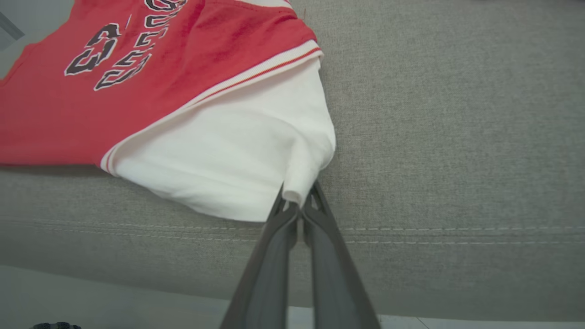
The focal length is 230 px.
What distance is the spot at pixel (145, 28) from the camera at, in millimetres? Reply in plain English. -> The distance from the camera to the spot at pixel (145, 28) is 238 mm.
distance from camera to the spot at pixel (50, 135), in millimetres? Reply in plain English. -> Judging by eye, the spot at pixel (50, 135) is 182 mm from the camera.
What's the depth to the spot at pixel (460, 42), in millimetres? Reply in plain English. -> The distance from the camera to the spot at pixel (460, 42) is 156 mm.
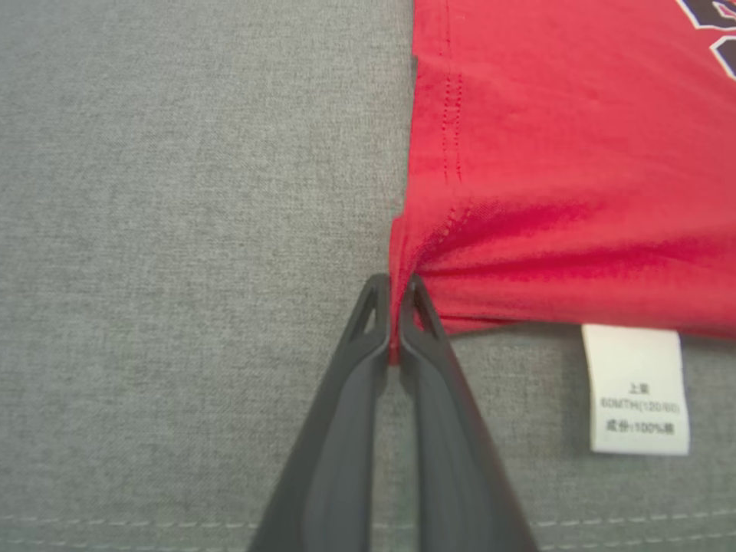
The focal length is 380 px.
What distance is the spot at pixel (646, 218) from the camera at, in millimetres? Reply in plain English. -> The distance from the camera to the spot at pixel (646, 218) is 122 mm.
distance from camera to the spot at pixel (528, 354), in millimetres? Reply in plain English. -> Judging by eye, the spot at pixel (528, 354) is 109 mm from the camera.
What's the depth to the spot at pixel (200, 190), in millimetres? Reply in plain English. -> The distance from the camera to the spot at pixel (200, 190) is 132 mm.
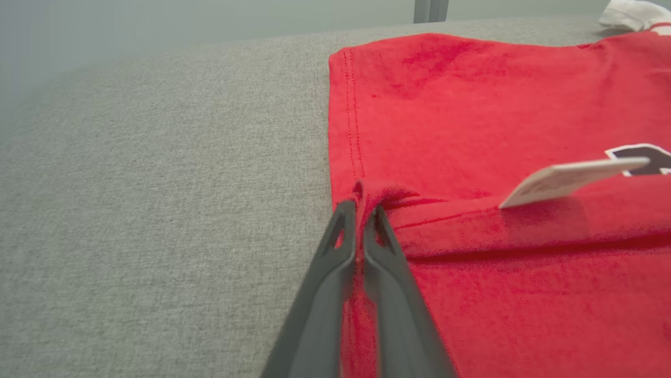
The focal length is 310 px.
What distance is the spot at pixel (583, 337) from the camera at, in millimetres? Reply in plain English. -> The distance from the camera to the spot at pixel (583, 337) is 101 mm.
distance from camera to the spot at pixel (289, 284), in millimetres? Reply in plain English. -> Judging by eye, the spot at pixel (289, 284) is 125 mm from the camera.
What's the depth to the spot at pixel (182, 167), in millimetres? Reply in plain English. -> The distance from the camera to the spot at pixel (182, 167) is 179 mm.
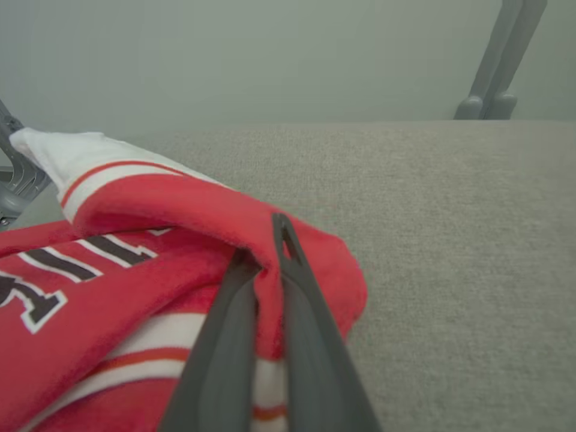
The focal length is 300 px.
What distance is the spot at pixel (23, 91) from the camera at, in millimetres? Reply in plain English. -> The distance from the camera to the spot at pixel (23, 91) is 549 mm.
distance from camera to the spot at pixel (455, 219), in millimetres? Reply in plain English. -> Judging by eye, the spot at pixel (455, 219) is 177 mm from the camera.
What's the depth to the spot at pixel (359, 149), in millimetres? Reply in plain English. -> The distance from the camera to the spot at pixel (359, 149) is 237 mm.
